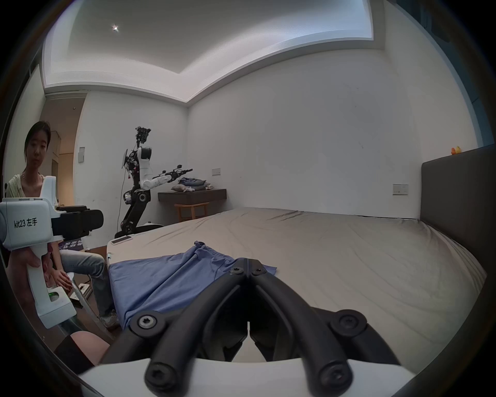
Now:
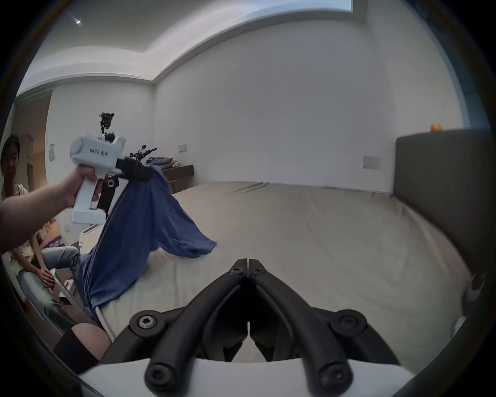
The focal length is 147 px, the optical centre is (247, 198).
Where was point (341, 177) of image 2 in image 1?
[373, 205]
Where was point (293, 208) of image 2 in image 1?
[336, 236]
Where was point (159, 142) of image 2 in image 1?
[192, 163]
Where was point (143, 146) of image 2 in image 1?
[179, 166]
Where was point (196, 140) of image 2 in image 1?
[230, 165]
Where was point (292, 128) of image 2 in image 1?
[327, 157]
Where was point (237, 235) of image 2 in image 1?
[292, 262]
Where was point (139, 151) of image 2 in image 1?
[174, 170]
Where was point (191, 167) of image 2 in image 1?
[224, 191]
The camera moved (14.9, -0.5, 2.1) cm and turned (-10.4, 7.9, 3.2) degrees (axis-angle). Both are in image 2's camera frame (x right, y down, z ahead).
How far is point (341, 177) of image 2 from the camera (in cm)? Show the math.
Same point in image 1: (373, 205)
Lens distortion: too large to triangulate
Depth by eye ≈ 111.2 cm
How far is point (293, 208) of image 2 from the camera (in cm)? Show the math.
Same point in image 1: (336, 236)
Lens distortion: too large to triangulate
Depth by eye ≈ 78.4 cm
